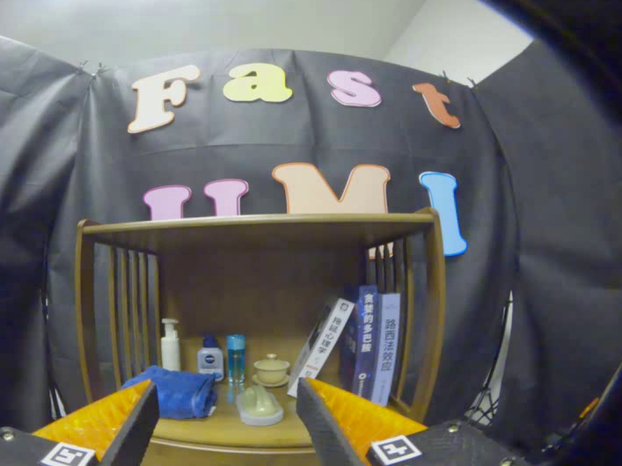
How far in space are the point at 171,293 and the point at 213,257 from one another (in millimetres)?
157

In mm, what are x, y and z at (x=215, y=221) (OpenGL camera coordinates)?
(-129, 20, -378)

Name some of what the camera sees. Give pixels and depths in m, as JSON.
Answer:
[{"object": "drawer", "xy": [224, 462], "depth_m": 0.277}]

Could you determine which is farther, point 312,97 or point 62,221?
point 312,97

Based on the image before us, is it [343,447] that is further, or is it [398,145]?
[398,145]

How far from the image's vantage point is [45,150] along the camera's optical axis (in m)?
0.576

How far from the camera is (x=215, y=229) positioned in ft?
1.335

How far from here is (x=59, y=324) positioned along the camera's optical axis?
1.715 ft

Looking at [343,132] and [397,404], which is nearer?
[397,404]

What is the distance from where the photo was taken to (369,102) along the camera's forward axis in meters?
0.943

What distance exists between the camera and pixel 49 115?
587 millimetres

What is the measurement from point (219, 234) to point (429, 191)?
0.722 m

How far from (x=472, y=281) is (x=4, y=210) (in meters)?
1.408

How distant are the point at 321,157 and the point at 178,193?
0.437 m

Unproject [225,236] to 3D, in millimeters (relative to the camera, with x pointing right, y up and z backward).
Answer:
(-144, -5, -475)

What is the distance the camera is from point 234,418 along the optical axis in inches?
15.59

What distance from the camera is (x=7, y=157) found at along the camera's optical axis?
0.436m

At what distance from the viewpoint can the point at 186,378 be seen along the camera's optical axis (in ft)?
1.480
